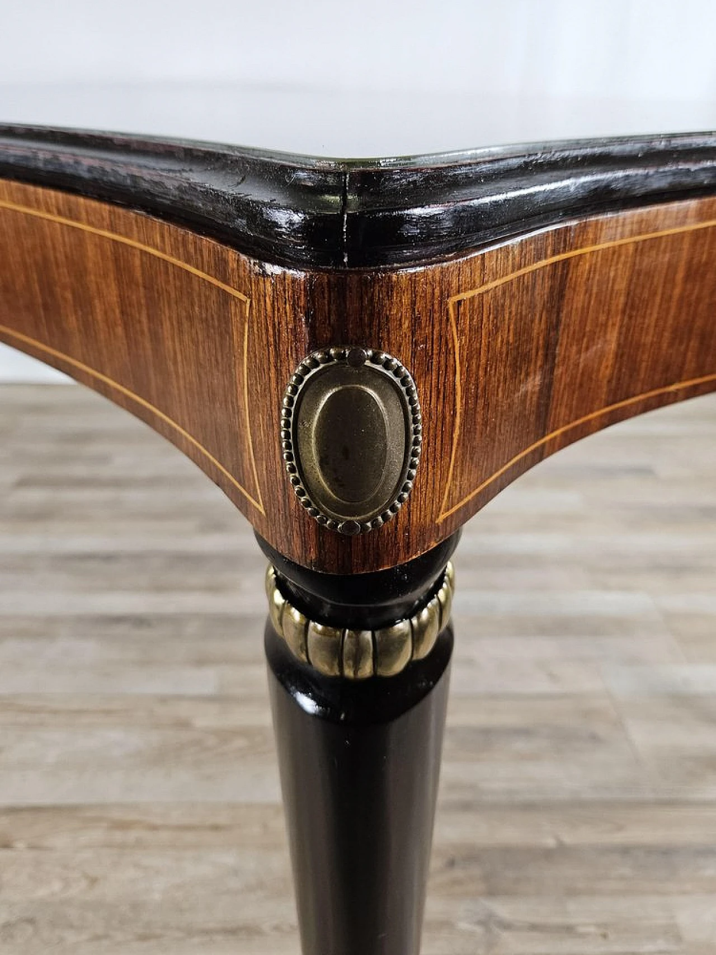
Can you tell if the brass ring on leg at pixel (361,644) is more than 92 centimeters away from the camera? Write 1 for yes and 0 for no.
0
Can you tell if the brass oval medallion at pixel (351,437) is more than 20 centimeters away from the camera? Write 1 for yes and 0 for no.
1
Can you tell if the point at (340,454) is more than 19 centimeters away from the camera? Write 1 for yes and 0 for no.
1
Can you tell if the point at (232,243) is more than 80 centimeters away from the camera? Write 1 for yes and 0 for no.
0
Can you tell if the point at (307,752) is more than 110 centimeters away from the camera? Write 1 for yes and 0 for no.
0
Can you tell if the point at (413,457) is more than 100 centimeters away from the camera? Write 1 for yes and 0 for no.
0
